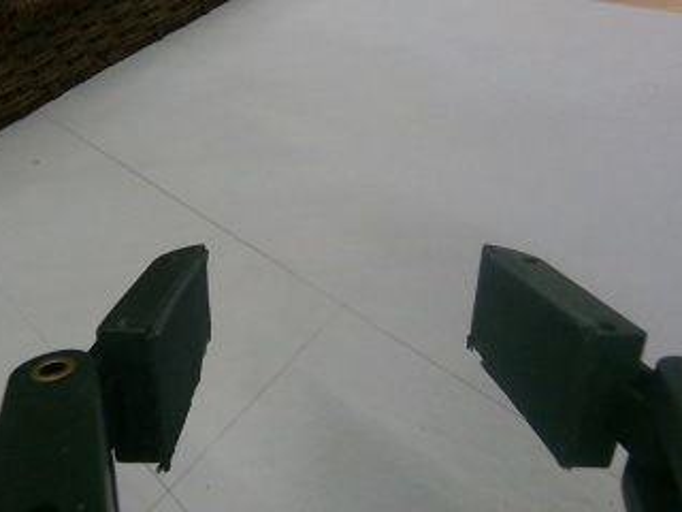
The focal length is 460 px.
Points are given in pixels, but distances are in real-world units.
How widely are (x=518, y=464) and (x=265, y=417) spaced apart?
83mm

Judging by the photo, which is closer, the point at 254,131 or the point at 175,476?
the point at 175,476

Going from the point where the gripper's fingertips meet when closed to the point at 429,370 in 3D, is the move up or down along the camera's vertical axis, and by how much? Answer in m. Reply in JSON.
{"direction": "down", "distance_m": 0.035}

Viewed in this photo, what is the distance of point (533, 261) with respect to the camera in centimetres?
9.5

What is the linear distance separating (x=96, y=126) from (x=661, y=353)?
12.67 inches

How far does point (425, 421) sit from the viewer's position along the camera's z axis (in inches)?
6.23

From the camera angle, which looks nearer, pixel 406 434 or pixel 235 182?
pixel 406 434

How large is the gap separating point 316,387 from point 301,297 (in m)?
0.04

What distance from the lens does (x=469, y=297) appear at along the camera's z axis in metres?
0.19

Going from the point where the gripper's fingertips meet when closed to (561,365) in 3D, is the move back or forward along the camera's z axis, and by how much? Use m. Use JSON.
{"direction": "back", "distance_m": 0.035}

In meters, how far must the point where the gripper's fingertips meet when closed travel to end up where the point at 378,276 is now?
0.09

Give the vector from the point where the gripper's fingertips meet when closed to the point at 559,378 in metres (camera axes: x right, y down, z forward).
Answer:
(0.037, 0.014, -0.034)

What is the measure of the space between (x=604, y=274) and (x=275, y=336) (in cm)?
13.1

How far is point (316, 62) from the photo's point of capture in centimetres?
31.7

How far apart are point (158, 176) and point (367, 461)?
18.9 cm

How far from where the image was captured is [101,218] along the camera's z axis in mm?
236

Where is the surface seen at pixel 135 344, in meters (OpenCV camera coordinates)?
(-0.031, 0.013, 0.066)

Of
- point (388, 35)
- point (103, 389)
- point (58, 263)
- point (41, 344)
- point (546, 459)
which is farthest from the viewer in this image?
point (388, 35)

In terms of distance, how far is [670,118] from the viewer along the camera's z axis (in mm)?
248

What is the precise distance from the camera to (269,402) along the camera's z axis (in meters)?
0.17

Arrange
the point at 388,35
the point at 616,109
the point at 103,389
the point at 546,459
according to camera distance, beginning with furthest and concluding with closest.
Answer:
the point at 388,35 → the point at 616,109 → the point at 546,459 → the point at 103,389

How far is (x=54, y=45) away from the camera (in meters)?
0.31

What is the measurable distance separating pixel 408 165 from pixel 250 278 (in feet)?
0.33

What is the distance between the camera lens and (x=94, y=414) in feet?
0.18

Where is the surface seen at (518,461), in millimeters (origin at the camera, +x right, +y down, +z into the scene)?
(55, 64, 148)

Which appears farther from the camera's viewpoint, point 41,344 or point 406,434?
point 41,344

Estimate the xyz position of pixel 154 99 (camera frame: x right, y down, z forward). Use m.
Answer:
(-0.129, -0.108, 0.309)
